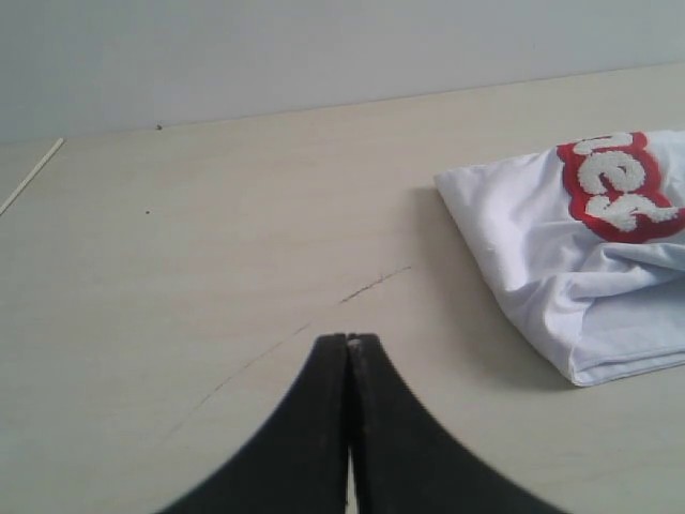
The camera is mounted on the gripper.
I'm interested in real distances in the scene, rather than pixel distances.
Between the spot at pixel <208, 50> and the spot at pixel <650, 120>, the distance is 48.4 centimeters.
The distance from the camera to the spot at pixel <650, 120> is 53.7 centimeters.
The spot at pixel <447, 368> and the spot at pixel <226, 30> sit about 46.5 centimeters from each other.
The spot at pixel <584, 142> and the spot at pixel <565, 413> sit about 24.1 centimeters from each other.
Checking the spot at pixel <584, 142> against the spot at pixel <208, 50>, the farther from the camera turns out to be the spot at pixel <208, 50>.
The camera is separated from the spot at pixel <565, 413> by 28.8 centimeters.
